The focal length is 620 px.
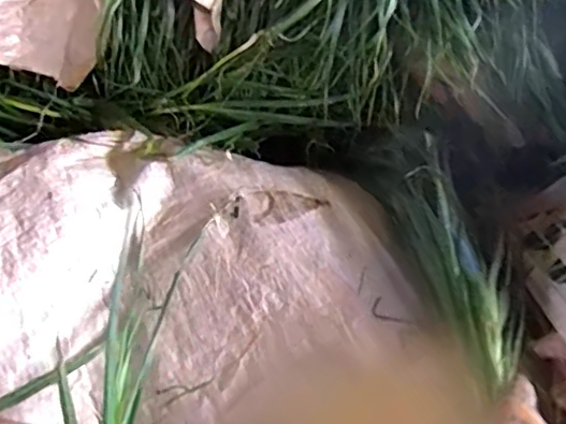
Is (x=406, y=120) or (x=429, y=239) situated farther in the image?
(x=406, y=120)

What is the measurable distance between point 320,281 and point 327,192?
207 mm

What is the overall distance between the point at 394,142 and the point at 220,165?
0.282 metres

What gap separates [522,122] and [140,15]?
0.621 m

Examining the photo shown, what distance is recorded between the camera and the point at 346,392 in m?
0.584

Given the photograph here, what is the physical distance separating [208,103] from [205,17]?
0.455 ft

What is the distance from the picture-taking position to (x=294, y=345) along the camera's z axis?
622mm

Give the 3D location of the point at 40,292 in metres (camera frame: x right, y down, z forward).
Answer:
(-0.245, 0.081, 0.624)

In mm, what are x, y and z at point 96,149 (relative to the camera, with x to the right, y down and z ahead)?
(-257, -86, 843)

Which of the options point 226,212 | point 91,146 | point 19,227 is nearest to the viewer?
point 19,227

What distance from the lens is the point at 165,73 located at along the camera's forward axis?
0.988 meters

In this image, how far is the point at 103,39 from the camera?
0.956 meters

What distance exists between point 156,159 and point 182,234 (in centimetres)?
14.6

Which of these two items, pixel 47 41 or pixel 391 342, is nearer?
pixel 391 342

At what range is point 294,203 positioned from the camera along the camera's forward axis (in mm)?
783

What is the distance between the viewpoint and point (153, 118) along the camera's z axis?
1001 millimetres

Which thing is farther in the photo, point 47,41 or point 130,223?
point 47,41

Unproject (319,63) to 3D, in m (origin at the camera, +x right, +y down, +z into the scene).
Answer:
(0.056, -0.226, 0.942)

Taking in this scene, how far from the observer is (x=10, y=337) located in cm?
58.6

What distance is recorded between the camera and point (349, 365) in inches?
23.62

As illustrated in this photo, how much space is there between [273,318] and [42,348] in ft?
0.740

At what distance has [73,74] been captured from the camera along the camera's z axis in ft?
3.221

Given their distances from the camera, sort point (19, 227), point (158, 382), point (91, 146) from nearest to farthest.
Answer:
point (158, 382) < point (19, 227) < point (91, 146)
